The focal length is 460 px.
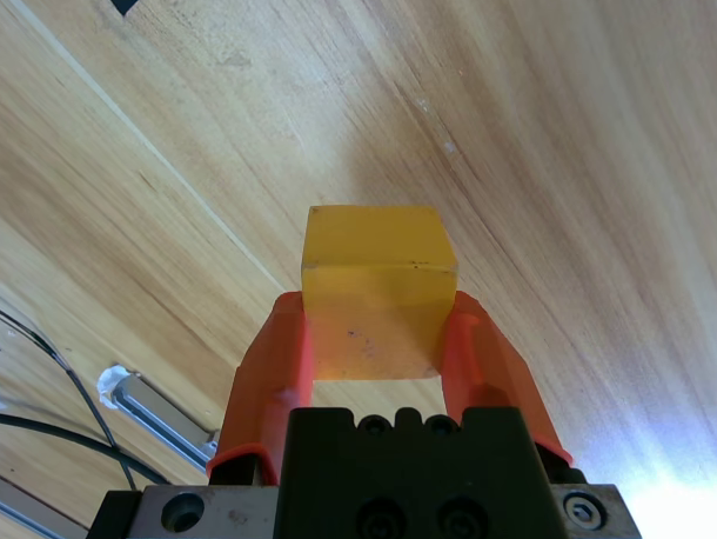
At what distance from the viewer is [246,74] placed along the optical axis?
0.172 metres

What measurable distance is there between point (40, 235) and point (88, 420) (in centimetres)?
14.0

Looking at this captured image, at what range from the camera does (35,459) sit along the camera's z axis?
0.327m

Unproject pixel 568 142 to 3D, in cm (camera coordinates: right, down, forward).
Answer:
(7.9, -4.7, 17.3)

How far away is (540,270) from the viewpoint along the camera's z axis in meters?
0.203

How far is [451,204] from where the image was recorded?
0.191 m

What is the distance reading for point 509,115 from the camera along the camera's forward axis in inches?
6.71

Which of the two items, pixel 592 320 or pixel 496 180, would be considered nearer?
pixel 496 180

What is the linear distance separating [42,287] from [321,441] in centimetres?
22.8

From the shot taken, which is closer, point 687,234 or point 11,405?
point 687,234

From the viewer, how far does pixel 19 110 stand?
0.188m

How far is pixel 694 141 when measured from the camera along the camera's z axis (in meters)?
0.168

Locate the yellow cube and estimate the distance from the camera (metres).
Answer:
(376, 290), 0.123 metres

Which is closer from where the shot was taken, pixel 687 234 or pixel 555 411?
pixel 687 234

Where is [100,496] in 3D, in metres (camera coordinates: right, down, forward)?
(-0.199, 0.175, 0.346)

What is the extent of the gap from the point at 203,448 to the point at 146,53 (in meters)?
0.221

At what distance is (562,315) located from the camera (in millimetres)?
215

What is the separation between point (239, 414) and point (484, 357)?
2.24 inches
